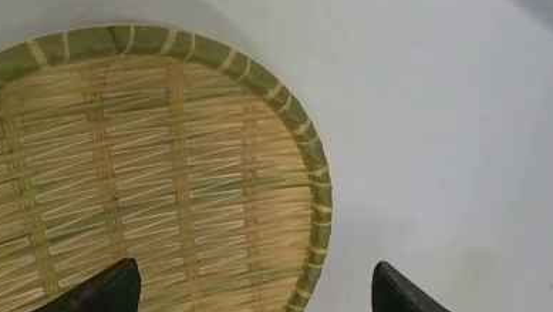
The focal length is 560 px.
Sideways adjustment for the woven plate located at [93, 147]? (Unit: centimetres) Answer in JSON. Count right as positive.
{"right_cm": -5.5}
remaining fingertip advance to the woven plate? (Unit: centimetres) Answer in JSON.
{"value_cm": 5.2}
